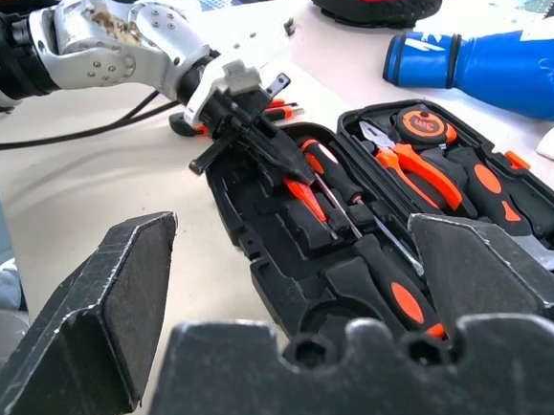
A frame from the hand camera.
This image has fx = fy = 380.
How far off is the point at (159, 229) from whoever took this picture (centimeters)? 8.8
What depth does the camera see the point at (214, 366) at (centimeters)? 4.6
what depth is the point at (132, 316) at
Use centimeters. 6.7
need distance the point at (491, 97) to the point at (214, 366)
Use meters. 0.497
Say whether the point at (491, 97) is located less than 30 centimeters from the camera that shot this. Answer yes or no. No.
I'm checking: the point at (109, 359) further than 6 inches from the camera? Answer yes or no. No.
